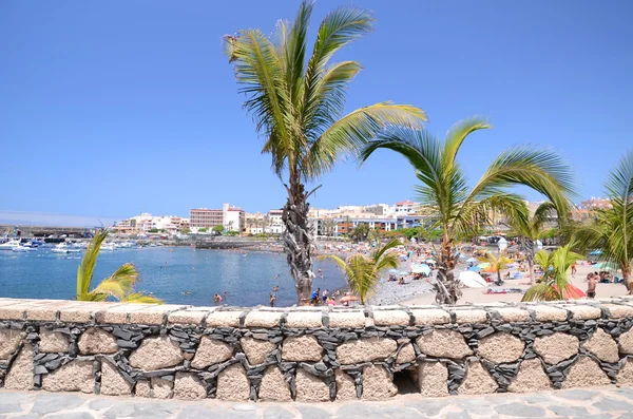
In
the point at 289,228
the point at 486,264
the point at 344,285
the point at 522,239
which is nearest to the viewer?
the point at 289,228

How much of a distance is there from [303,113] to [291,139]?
50 centimetres

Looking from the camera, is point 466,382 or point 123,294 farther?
point 123,294

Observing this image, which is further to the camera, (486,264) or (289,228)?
(486,264)

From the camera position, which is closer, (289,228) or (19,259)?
(289,228)

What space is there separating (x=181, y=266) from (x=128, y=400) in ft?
218

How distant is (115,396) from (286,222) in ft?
12.0

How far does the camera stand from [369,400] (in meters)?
3.45

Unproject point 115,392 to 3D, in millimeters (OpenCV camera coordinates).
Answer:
(-1770, 1608, 3525)

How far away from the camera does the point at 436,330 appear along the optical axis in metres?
3.49

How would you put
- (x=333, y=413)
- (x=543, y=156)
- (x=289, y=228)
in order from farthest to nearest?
(x=289, y=228), (x=543, y=156), (x=333, y=413)

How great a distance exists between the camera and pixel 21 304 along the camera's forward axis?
3896mm

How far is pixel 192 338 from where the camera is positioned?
3.45 m

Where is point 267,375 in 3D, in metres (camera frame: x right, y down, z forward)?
(-0.42, 1.42, 3.43)

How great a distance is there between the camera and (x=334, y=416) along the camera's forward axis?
318cm

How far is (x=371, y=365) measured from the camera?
11.3ft

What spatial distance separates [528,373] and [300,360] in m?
2.07

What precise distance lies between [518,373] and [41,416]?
3989mm

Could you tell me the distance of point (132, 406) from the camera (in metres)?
3.33

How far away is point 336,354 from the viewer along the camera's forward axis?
341 centimetres

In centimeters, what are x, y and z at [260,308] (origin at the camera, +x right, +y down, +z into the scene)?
(-53, 93, 375)

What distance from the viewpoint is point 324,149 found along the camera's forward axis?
642 centimetres

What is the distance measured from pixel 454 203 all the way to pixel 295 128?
9.02ft
